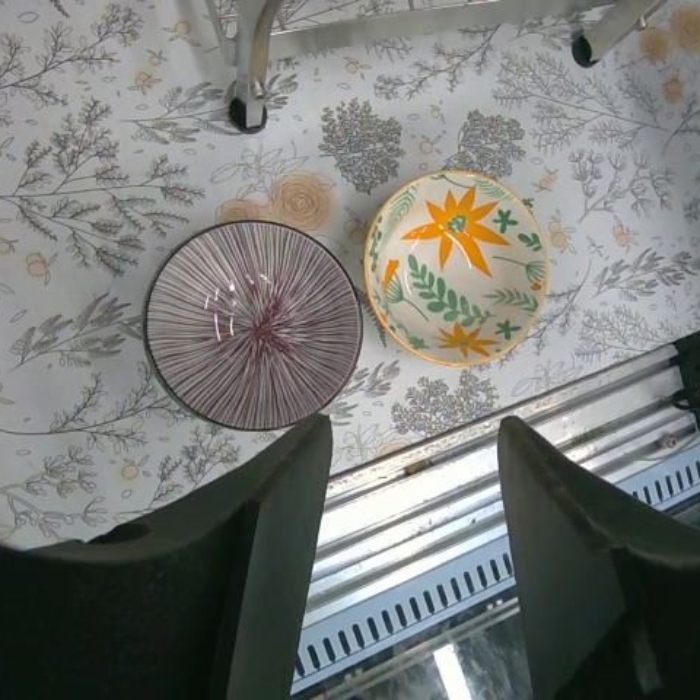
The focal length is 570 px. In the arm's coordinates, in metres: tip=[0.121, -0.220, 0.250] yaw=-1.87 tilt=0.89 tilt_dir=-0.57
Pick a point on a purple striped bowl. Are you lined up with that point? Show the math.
Purple striped bowl: pixel (253, 314)
Going straight down, the gripper lands at: (315, 381)
Offset right in the image: about -0.033 m
Offset up in the image: about 0.040 m
Image right, in the arm's axes = (cos(yaw), sin(yaw)) = (cos(-1.87), sin(-1.87)) = (-0.295, -0.956)
Image up, in the arm's axes = (-sin(yaw), cos(yaw)) = (0.956, -0.295)
Move = offset right * image right + offset up * image up = -0.033 * (-0.295, -0.956) + 0.040 * (0.956, -0.295) = (0.048, 0.020) m
Target = tip + move = (0.121, -0.220) + (0.048, 0.020) = (0.169, -0.200) m
Length of the move = sqrt(0.048^2 + 0.020^2) = 0.052 m
Lined up (within 0.02 m)? 0.052 >= 0.02, so no
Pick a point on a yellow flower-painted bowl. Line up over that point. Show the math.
Yellow flower-painted bowl: pixel (457, 258)
Going straight down, the gripper lands at: (315, 381)
Offset right in the image: about 0.106 m
Offset up in the image: about 0.082 m
Image right, in the arm's axes = (cos(yaw), sin(yaw)) = (cos(-1.87), sin(-1.87)) = (-0.295, -0.956)
Image up, in the arm's axes = (-sin(yaw), cos(yaw)) = (0.956, -0.295)
Move = offset right * image right + offset up * image up = 0.106 * (-0.295, -0.956) + 0.082 * (0.956, -0.295) = (0.047, -0.126) m
Target = tip + move = (0.121, -0.220) + (0.047, -0.126) = (0.168, -0.346) m
Length of the move = sqrt(0.047^2 + (-0.126)^2) = 0.134 m
Lined up before moving (within 0.02 m)? 0.134 >= 0.02, so no
